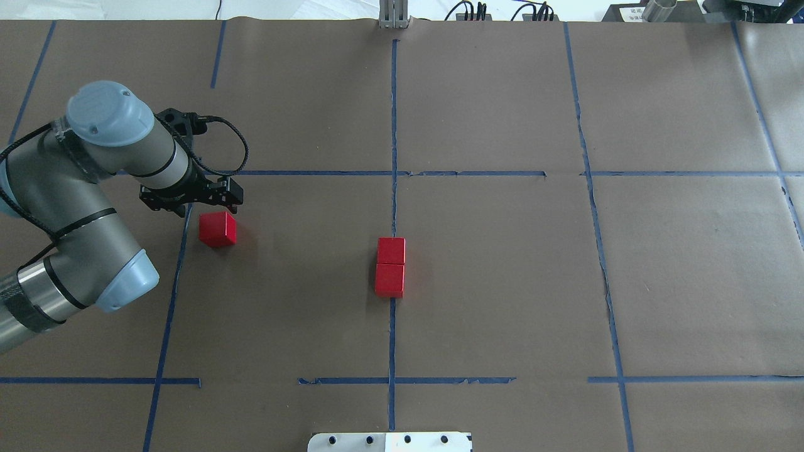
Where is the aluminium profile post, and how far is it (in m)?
(393, 14), 0.992 m
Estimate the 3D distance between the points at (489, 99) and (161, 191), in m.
0.673
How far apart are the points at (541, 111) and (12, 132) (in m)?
1.122
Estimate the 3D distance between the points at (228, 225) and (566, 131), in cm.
71.2
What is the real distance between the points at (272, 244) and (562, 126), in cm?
64.9
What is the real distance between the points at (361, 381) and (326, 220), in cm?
30.7
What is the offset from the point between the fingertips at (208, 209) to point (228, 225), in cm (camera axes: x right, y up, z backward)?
2.8, -2.8, -1.8
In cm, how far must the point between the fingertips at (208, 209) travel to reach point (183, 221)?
10.0
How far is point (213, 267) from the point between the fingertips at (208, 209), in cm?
11.1
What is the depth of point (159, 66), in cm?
98.5
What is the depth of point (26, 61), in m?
0.982
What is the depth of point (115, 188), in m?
0.880
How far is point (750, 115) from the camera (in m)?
0.948
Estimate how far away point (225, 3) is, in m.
1.196
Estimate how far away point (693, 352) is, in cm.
78.1
